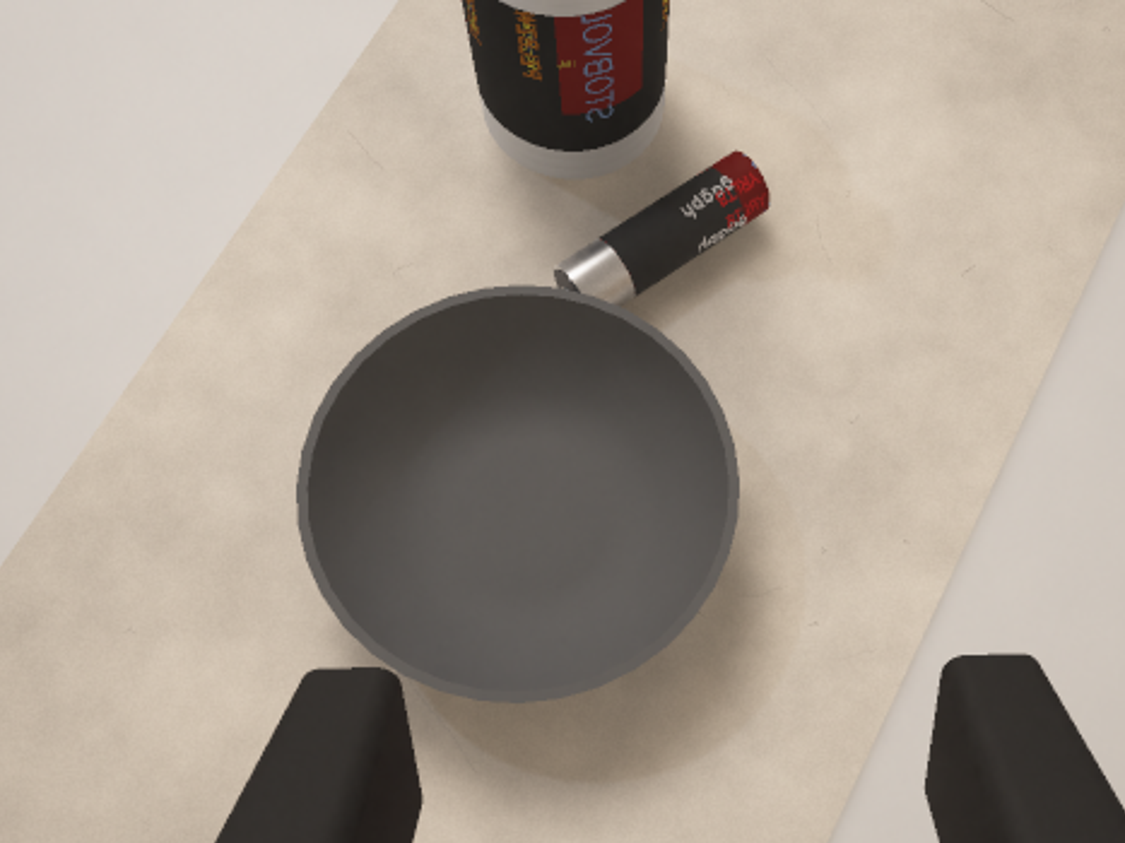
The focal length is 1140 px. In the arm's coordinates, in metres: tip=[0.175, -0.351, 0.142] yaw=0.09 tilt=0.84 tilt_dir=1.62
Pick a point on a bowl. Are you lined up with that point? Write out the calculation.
Bowl: pixel (519, 494)
Going straight down, the gripper lands at: (639, 834)
Gap right in the image: about -0.034 m
Gap up in the image: about 0.099 m
Image right, in the arm's axes = (cos(yaw), sin(yaw)) = (cos(0.09), sin(0.09)) = (0.996, 0.090)
Image up, in the arm's axes = (-sin(yaw), cos(yaw)) = (-0.090, 0.996)
Move = gap right * image right + gap up * image up = -0.034 * (0.996, 0.090) + 0.099 * (-0.090, 0.996) = (-0.043, 0.096) m
New position = tip + move = (0.175, -0.351) + (-0.043, 0.096) = (0.132, -0.255) m
Distance to move = sqrt((-0.043)^2 + 0.096^2) = 0.105 m
Lined up (within 0.02 m)? 0.105 >= 0.02, so no
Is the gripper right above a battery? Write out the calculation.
Battery: pixel (668, 232)
Going straight down, the gripper lands at: (639, 834)
Gap right in the image: about 0.011 m
Gap up in the image: about 0.178 m
Image right, in the arm's axes = (cos(yaw), sin(yaw)) = (cos(0.09), sin(0.09)) = (0.996, 0.090)
Image up, in the arm's axes = (-sin(yaw), cos(yaw)) = (-0.090, 0.996)
Move = gap right * image right + gap up * image up = 0.011 * (0.996, 0.090) + 0.178 * (-0.090, 0.996) = (-0.005, 0.178) m
New position = tip + move = (0.175, -0.351) + (-0.005, 0.178) = (0.170, -0.173) m
Distance to move = sqrt((-0.005)^2 + 0.178^2) = 0.178 m
Lined up (within 0.02 m)? 0.178 >= 0.02, so no
